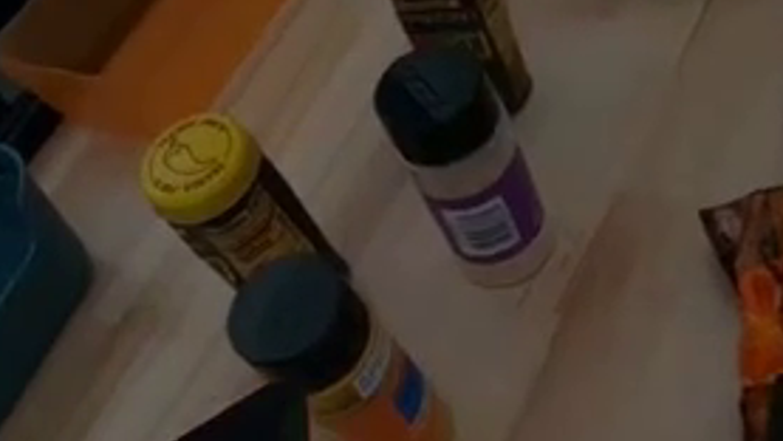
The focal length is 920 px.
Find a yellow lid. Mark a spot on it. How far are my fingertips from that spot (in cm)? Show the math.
Where the fingertips would meet: pixel (540, 417), depth ≈ 11.0 cm
Yellow lid: pixel (202, 162), depth ≈ 37.4 cm
Forward = object depth - fingertip depth = 37.4 - 11.0 = 26.4 cm
Right of the fingertips ≈ -11.4 cm
Down from the fingertips ≈ -5.8 cm
Total distance = √(forward² + right² + down²) = √(26.4² + (-11.4)² + (-5.8)²) = 29.3 cm
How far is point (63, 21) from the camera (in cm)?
59.6
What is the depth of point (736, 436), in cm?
35.2
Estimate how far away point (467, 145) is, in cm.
35.1
